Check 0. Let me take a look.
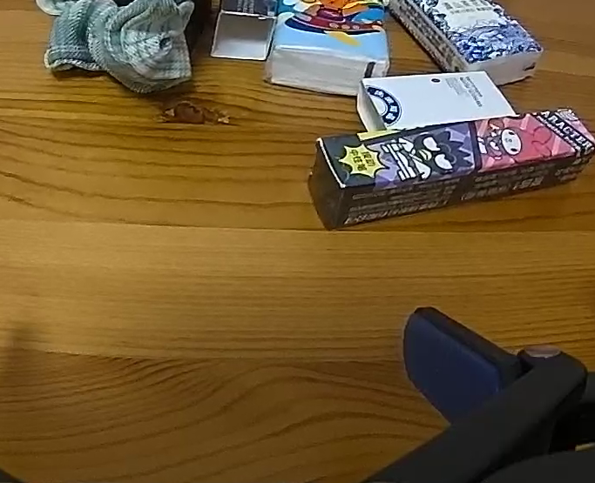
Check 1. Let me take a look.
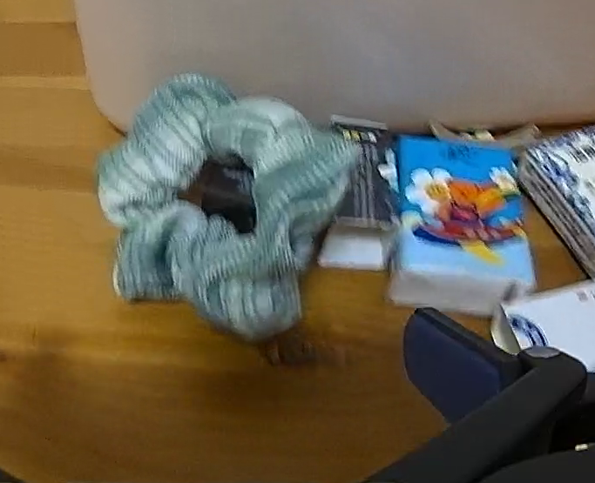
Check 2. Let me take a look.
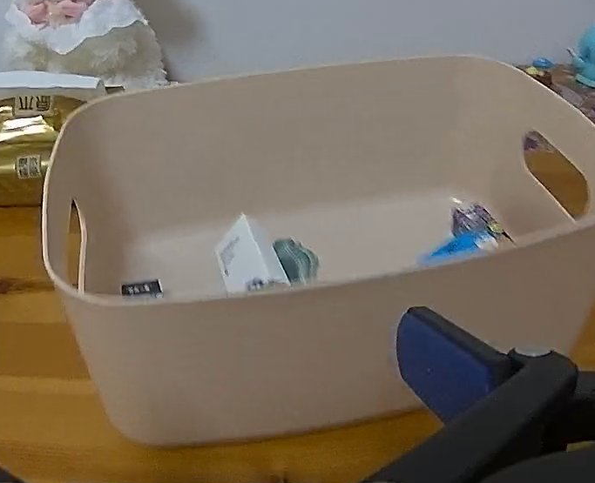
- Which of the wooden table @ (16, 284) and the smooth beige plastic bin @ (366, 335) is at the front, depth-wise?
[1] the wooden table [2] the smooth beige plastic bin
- 2
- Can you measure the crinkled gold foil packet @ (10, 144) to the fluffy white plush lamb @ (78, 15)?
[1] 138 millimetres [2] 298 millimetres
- 1
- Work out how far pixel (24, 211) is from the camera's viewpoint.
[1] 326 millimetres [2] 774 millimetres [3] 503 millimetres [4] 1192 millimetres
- 3
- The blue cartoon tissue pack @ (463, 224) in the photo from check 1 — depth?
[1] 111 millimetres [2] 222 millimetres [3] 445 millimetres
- 2
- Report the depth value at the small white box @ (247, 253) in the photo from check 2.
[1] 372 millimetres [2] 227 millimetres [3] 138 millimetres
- 1
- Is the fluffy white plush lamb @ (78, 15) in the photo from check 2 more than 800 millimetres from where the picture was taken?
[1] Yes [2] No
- 2
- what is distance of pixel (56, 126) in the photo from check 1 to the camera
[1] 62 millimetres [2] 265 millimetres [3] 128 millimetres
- 2
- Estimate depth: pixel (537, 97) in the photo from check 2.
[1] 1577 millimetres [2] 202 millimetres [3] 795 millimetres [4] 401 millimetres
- 4
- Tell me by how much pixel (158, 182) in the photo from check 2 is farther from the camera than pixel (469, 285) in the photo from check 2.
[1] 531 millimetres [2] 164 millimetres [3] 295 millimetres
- 2
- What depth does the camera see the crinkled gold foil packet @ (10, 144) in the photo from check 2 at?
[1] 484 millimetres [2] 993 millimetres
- 1
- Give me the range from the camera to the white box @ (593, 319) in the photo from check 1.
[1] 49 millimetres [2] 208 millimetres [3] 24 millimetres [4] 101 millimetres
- 2
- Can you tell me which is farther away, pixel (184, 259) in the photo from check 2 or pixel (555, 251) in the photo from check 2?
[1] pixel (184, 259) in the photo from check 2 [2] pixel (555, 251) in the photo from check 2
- 1
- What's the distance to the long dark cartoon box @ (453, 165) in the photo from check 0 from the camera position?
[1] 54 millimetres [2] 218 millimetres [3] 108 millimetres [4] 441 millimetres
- 2
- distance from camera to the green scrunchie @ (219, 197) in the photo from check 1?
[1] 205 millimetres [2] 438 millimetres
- 1
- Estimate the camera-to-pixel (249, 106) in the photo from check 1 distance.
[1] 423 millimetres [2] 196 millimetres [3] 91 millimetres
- 2
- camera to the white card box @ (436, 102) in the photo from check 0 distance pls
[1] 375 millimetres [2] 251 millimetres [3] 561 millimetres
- 2
